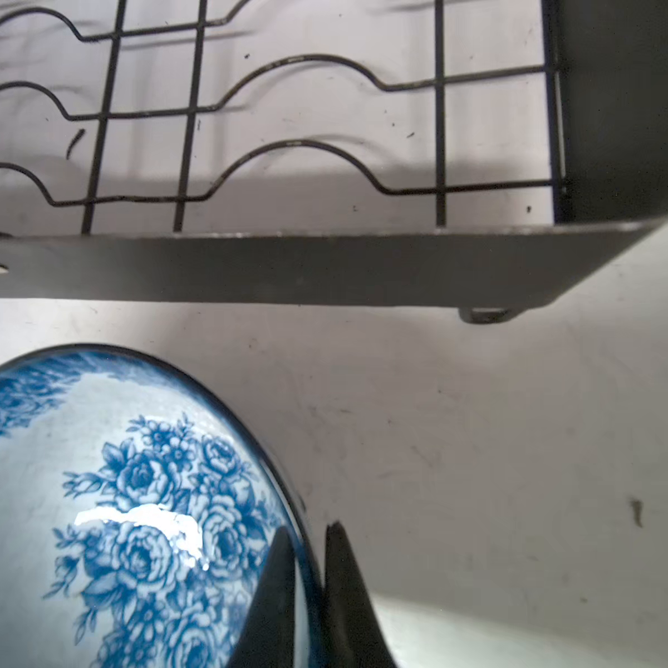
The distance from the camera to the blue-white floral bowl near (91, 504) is 12.5 cm.
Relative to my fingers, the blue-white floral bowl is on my left.
